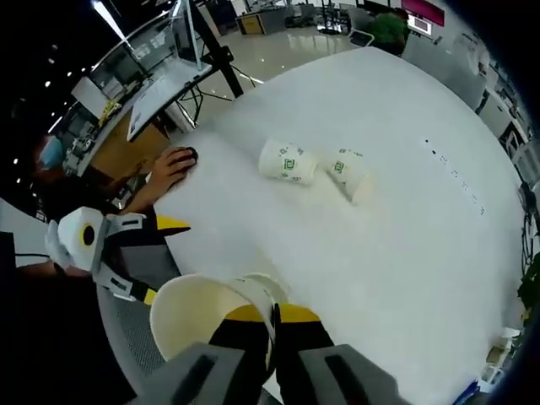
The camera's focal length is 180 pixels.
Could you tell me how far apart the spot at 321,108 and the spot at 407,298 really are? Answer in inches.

17.3 in.

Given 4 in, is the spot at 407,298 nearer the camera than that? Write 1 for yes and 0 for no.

0

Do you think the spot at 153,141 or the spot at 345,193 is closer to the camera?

The spot at 345,193.

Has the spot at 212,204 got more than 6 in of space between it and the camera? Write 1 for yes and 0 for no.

1

